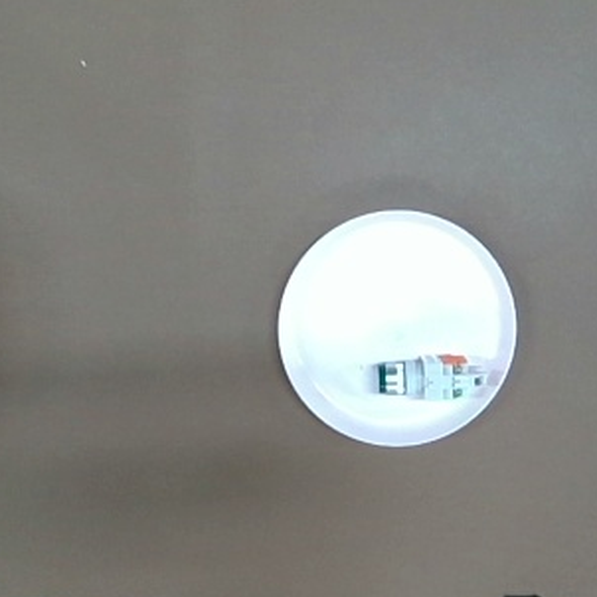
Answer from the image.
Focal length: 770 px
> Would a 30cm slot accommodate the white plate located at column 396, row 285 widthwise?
Yep.
